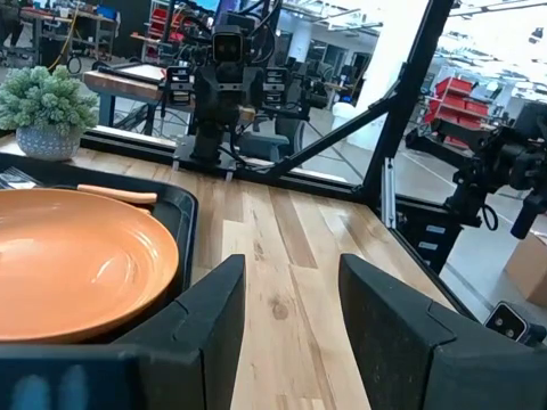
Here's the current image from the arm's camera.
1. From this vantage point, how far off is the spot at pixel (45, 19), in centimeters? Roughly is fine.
approx. 399 centimeters
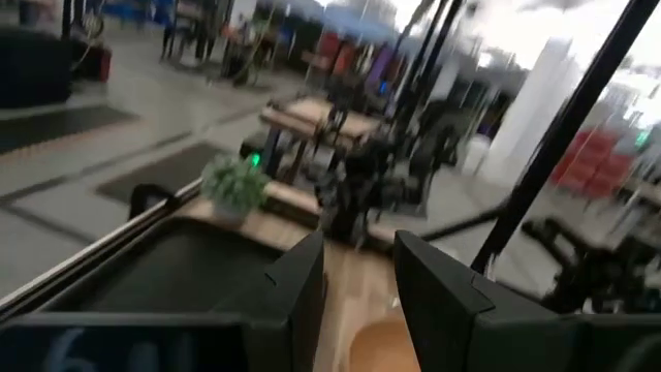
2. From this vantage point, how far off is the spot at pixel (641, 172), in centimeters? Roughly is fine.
approx. 472 centimeters
